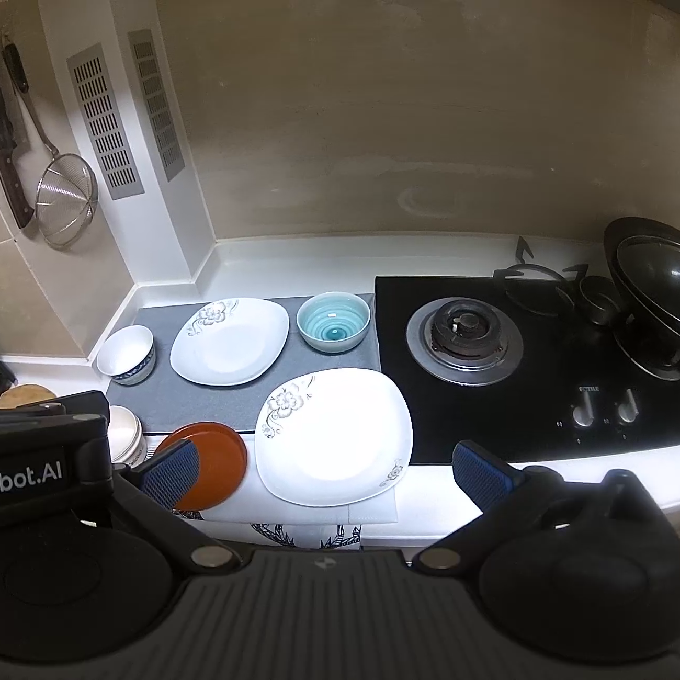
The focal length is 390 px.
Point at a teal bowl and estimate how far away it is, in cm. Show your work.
Position in the image: (332, 322)
Edges: (296, 322), (369, 322)
Apparent span = 369 - 296 = 73 px
Real span ≈ 12.1 cm
Distance = focal length × real span / apparent span = 390 × 12.1 / 73 = 64.6 cm
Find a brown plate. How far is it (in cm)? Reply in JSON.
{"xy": [222, 452], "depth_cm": 52.0}
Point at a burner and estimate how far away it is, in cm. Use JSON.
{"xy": [463, 341], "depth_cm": 58.0}
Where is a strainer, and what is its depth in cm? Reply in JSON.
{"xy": [68, 190], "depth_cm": 48.2}
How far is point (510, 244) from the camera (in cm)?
75.3
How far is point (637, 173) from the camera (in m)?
0.571
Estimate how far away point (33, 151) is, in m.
0.419
